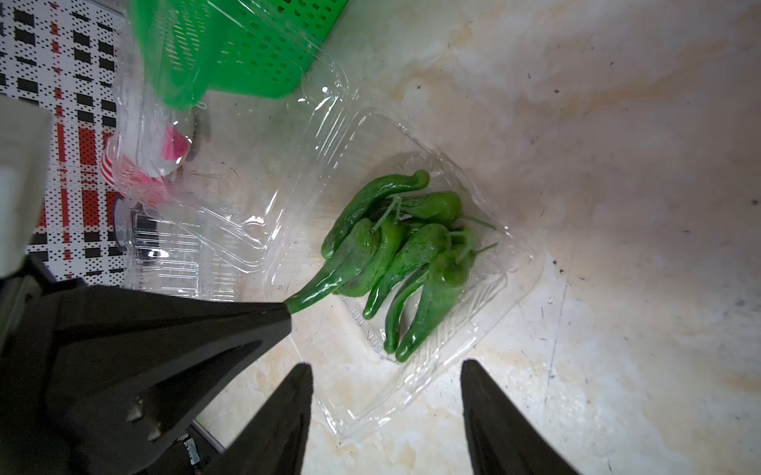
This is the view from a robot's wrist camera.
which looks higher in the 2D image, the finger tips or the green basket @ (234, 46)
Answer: the green basket @ (234, 46)
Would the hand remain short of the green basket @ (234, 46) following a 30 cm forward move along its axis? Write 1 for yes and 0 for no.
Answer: 0
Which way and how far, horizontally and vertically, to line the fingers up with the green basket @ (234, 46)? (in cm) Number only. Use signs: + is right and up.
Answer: -10.6, 11.4
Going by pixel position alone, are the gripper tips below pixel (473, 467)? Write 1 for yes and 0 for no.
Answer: 0
